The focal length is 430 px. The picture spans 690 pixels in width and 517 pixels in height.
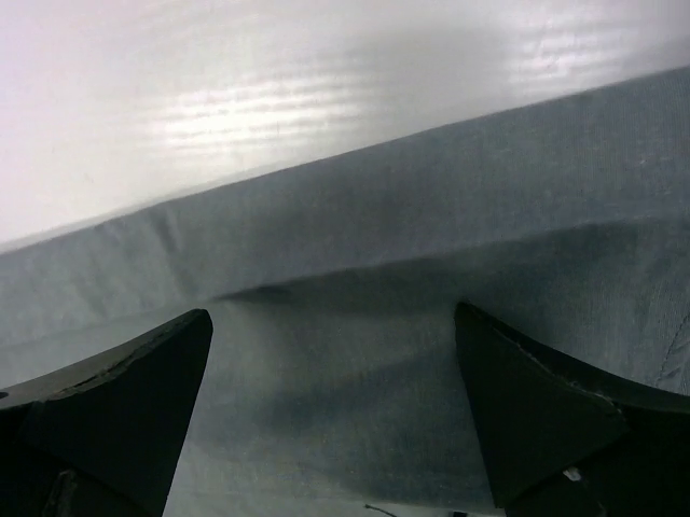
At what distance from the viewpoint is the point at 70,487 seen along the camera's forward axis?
0.07m

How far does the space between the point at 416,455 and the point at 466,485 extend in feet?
0.08

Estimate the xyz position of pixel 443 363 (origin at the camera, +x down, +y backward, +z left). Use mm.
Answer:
(37, -155, -35)

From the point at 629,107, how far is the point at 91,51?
0.17 metres

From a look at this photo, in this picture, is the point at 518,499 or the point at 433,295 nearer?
the point at 518,499

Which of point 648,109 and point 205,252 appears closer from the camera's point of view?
point 648,109

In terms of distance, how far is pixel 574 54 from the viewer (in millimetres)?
116

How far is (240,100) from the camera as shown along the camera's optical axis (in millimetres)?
141

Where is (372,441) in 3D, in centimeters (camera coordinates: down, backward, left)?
(7.3, -17.2, -1.0)

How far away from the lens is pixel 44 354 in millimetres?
203

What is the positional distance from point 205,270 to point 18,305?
103 millimetres

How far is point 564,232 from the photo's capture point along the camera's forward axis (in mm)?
129

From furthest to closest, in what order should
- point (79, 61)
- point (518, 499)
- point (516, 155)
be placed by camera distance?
point (79, 61), point (516, 155), point (518, 499)

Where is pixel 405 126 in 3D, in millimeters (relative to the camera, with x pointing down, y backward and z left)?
(-42, -133, -18)

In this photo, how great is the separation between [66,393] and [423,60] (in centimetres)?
12.1

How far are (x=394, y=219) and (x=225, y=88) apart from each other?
0.07 m

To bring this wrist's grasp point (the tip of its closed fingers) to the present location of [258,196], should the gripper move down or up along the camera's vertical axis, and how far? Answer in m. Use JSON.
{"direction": "up", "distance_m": 0.042}

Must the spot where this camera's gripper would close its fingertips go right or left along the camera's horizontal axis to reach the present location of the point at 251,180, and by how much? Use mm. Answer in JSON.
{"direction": "left", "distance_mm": 28}

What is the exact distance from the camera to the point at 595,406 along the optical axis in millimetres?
66

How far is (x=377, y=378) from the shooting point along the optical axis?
16.3cm

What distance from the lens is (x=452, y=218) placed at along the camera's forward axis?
0.14 meters

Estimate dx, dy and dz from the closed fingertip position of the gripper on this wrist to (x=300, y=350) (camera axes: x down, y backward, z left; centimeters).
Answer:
(1.6, -1.8, 1.3)

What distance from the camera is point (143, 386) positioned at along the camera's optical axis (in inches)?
3.94

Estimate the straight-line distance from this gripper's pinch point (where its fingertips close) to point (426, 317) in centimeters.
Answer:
3.3

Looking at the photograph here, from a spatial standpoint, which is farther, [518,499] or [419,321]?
[419,321]

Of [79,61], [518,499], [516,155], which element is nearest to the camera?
[518,499]
